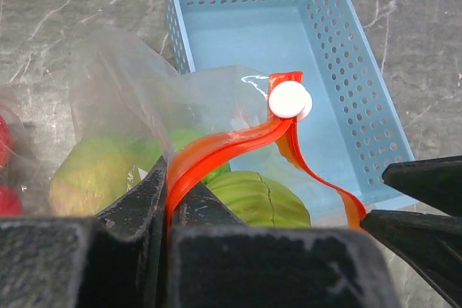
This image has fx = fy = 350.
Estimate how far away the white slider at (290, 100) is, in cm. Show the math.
Real span ≈ 1.5 cm
Edges: (287, 117), (294, 81)
Apparent span = √((294 − 287)² + (117 − 81)²) = 37 px
Distance from the camera = focal length × real span / apparent span = 350 × 1.5 / 37 = 14.2 cm
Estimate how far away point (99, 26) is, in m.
0.411
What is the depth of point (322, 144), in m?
0.424
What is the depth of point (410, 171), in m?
0.210
